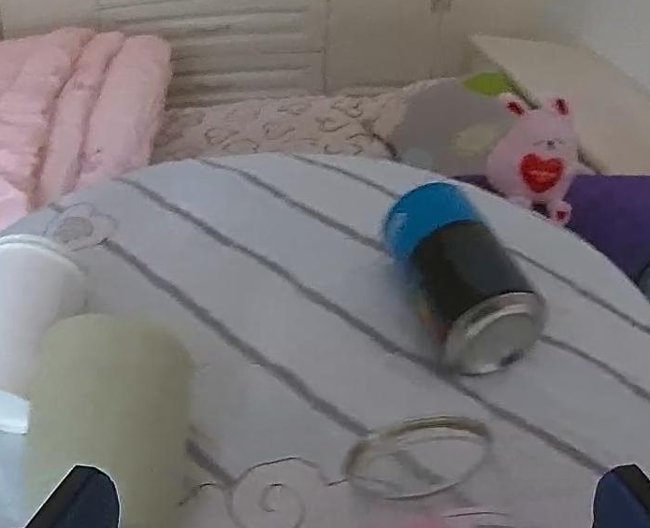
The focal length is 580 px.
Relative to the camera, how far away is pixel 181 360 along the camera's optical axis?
0.853 feet

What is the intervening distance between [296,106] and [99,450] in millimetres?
1447

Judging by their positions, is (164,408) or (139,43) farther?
(139,43)

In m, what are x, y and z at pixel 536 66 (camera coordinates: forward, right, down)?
(1.438, 0.569, -0.548)

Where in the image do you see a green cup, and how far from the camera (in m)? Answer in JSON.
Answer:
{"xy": [108, 427], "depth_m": 0.213}

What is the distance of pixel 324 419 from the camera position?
0.290m

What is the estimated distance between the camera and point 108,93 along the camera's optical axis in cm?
115.0

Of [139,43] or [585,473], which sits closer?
[585,473]

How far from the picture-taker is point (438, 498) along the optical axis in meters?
0.254

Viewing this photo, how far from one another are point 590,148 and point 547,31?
3.253 ft

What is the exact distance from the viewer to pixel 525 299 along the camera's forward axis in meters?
0.288

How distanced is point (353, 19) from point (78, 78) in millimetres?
1046

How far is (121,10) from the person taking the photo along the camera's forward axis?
1.717 metres

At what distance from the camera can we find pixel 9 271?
0.279m

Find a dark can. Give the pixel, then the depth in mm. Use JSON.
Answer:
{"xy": [463, 278], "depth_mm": 297}

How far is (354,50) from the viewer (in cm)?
194.0

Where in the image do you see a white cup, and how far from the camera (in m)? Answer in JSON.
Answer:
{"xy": [15, 326], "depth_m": 0.261}

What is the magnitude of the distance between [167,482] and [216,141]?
4.148 ft

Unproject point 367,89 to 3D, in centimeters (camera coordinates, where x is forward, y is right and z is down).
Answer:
(204.2, 14.9, -64.1)

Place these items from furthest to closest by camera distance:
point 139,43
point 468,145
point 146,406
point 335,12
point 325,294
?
point 335,12 → point 139,43 → point 468,145 → point 325,294 → point 146,406
